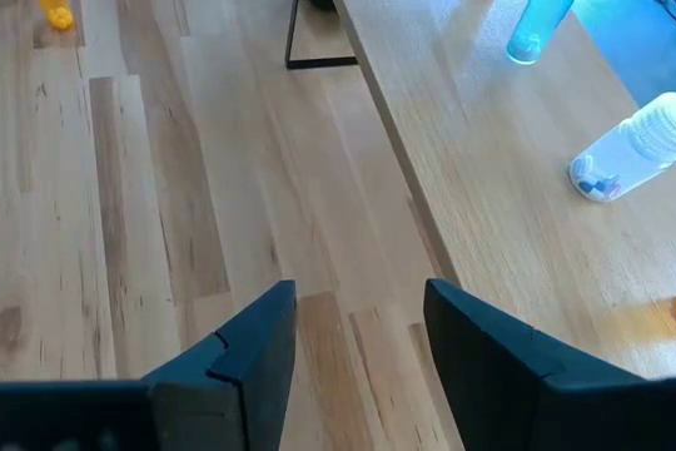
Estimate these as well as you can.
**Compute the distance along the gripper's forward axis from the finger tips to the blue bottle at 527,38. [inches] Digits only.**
7.8

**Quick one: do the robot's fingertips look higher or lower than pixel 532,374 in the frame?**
higher

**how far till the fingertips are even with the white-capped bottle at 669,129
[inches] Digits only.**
4.2

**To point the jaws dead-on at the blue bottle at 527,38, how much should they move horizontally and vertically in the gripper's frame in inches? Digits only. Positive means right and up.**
(+4.7, +3.1)

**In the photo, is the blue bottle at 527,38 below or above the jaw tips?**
above

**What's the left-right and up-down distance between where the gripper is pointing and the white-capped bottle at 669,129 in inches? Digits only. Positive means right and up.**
(+6.2, +1.2)

